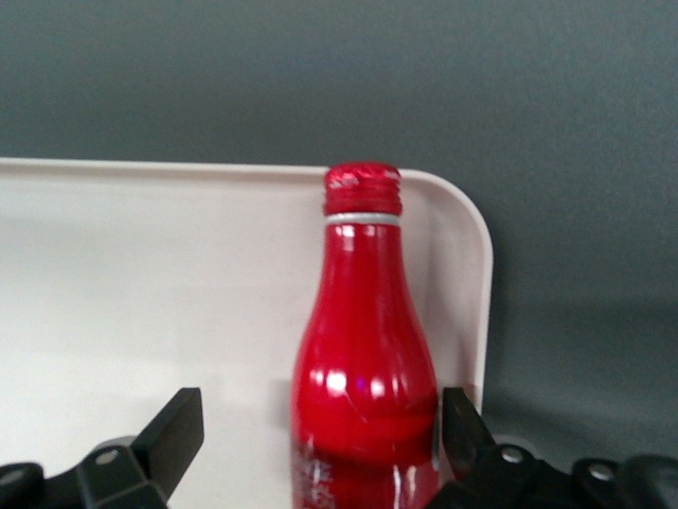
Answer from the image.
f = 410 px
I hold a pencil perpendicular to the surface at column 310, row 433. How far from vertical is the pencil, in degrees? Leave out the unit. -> 27
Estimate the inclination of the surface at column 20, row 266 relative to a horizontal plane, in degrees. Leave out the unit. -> 1
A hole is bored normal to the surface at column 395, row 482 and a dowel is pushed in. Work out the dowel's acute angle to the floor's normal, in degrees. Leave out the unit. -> 26
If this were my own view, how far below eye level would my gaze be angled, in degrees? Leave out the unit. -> 78
